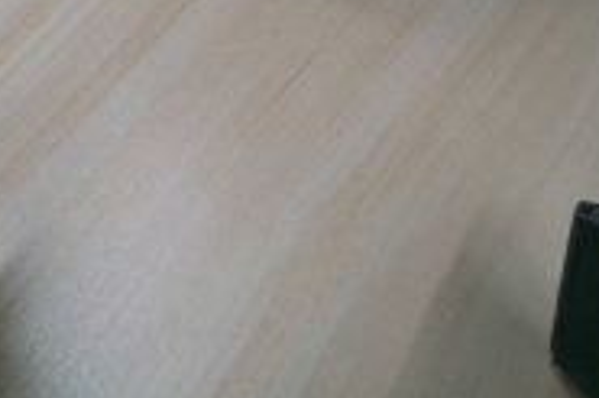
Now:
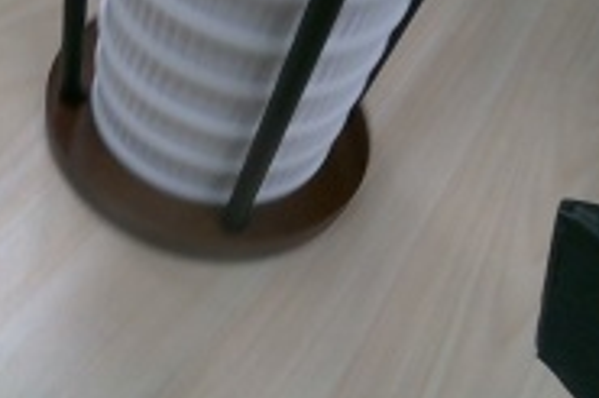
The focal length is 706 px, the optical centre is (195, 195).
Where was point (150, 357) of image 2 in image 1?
[348, 111]
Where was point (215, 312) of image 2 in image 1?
[441, 44]
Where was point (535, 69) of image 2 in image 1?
out of view
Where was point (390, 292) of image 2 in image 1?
out of view
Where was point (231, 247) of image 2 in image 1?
out of view
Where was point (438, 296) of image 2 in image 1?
out of view
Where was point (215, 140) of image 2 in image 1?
out of view
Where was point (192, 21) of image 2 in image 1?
out of view
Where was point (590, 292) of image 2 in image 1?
on the gripper
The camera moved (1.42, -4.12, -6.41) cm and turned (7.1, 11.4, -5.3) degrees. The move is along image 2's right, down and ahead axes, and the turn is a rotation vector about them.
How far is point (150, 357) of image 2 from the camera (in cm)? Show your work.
Same point in image 1: (348, 111)
Lens distortion: small
Corrected for the turn = (348, 111) rotated by (-7.1, -11.4, 5.3) degrees = (208, 208)
Shift in y = 208 - 357 = -149 px
Pixels from centre = 208 - 195 = 13 px
Depth = (focal length * move down - pixels from centre * move ahead) / shift = (706 * (-4.12) - 13 * (-6.41)) / (-149) = (-2908.72 - (-83.33)) / (-149) = -2825.39 / (-149) = 19.0 cm
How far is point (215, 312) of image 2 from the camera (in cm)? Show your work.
Same point in image 1: (441, 44)
Lens distortion: small
Corrected for the turn = (441, 44) rotated by (-7.1, -11.4, 5.3) degrees = (297, 154)
Shift in y = 154 - 312 = -158 px
Pixels from centre = 154 - 195 = -41 px
Depth = (focal length * move down - pixels from centre * move ahead) / shift = (706 * (-4.12) - (-41) * (-6.41)) / (-158) = (-2908.72 - 262.81) / (-158) = -3171.53 / (-158) = 20.1 cm
